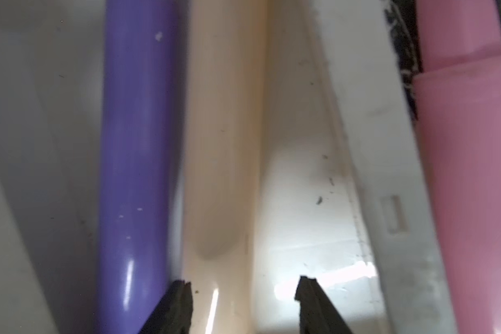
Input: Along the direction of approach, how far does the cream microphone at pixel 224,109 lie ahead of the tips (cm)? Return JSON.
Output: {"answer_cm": 3.3}
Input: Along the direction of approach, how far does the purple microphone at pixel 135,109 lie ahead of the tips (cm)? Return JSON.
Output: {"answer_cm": 5.1}
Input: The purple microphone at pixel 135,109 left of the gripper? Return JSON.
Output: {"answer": true}
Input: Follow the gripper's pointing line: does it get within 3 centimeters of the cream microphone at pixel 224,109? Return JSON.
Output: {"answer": false}
